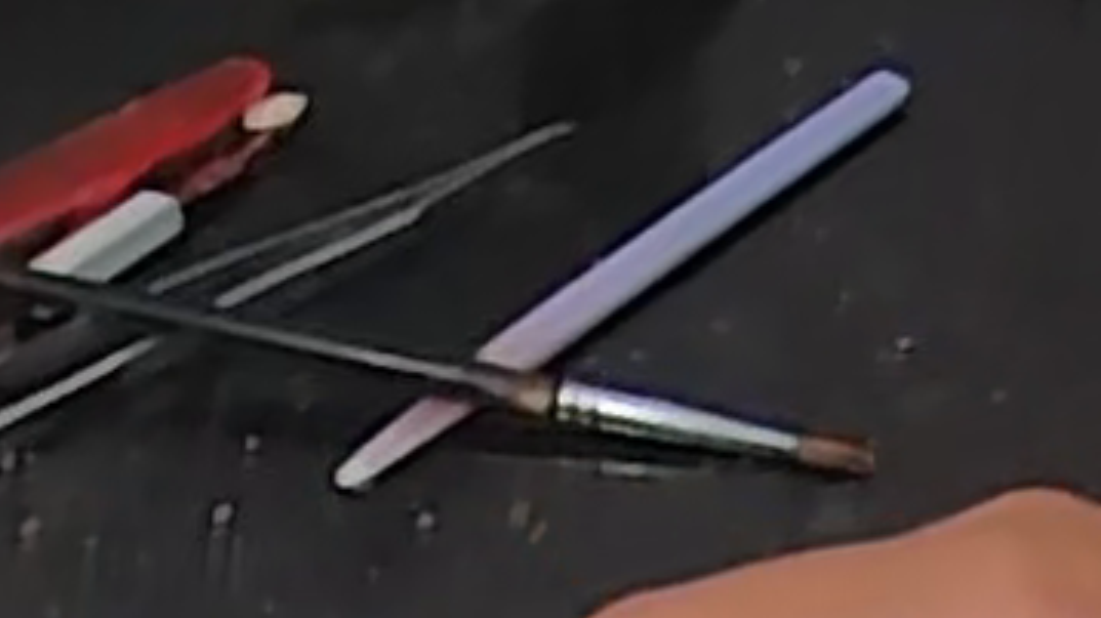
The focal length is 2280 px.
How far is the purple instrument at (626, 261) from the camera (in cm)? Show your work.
Opposite edges: (335, 485), (907, 76)
Actual span ≈ 12.2 cm
Span in the image = √((907 - 335)² + (485 - 76)²) = 703 px
Depth = focal length · actual span / span in the image = 2280 · 12.2 / 703 = 39.6 cm
